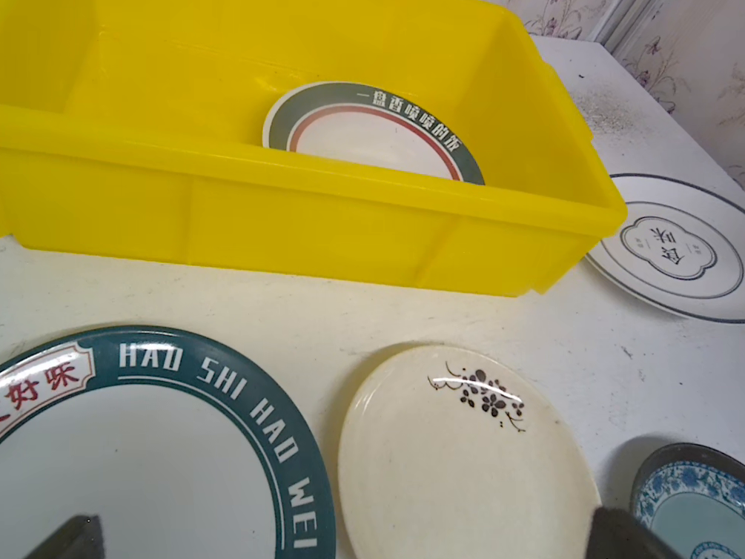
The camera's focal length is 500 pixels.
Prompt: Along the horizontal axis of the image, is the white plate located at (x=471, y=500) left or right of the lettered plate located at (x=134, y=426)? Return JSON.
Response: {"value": "right"}

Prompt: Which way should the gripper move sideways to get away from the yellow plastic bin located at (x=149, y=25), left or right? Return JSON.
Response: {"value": "right"}

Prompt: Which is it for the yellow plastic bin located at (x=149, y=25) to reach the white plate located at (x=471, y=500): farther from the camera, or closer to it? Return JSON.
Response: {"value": "closer"}

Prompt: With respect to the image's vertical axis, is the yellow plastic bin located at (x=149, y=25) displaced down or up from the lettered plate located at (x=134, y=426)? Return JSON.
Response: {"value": "up"}

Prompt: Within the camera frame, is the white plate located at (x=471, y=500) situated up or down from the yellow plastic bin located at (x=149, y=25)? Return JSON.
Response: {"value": "down"}

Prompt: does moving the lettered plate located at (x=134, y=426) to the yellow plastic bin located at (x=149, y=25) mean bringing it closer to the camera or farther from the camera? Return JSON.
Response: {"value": "farther"}

